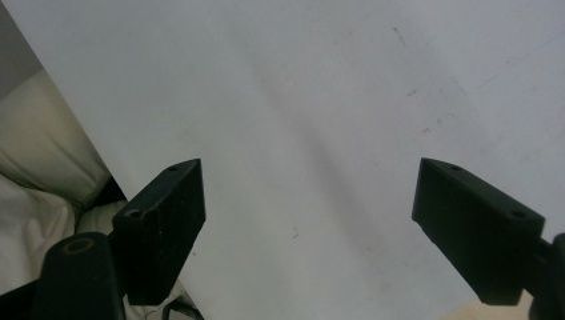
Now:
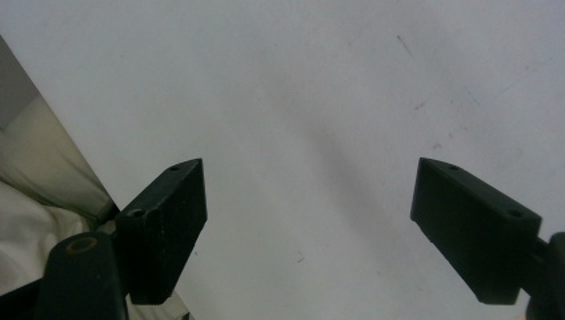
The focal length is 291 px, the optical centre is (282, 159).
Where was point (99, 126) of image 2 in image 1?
[101, 100]
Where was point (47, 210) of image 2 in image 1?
[30, 194]
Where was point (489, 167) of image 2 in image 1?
[473, 151]
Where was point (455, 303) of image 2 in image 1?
[438, 278]
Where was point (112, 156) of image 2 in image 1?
[113, 131]
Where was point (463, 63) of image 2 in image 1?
[451, 55]
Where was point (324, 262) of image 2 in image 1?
[318, 238]
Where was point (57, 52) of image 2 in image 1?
[63, 26]
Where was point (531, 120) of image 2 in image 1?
[509, 110]
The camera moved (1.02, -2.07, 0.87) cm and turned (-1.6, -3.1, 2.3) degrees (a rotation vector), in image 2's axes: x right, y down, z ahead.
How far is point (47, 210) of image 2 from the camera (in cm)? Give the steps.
In image 1: (30, 194)
Lens distortion: small
With the camera's turn undone = (30, 194) rotated by (1.6, 3.1, -2.3) degrees = (58, 194)
Disparity in y = 194 − 210 = -16 px
Pixels from centre = 194 − 159 = 35 px
Depth = (focal length × move down − pixels from centre × move ahead) / disparity = (291 × (-2.07) − 35 × 0.87) / (-16) = (-602.37 − 30.45) / (-16) = -632.82 / (-16) = 39.6 cm
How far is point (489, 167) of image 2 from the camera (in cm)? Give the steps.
In image 1: (473, 151)
Lens distortion: small
With the camera's turn undone = (473, 151) rotated by (1.6, 3.1, -2.3) degrees = (496, 134)
Disparity in y = 134 − 167 = -33 px
Pixels from centre = 134 − 159 = -25 px
Depth = (focal length × move down − pixels from centre × move ahead) / disparity = (291 × (-2.07) − (-25) × 0.87) / (-33) = (-602.37 − (-21.75)) / (-33) = -580.62 / (-33) = 17.6 cm
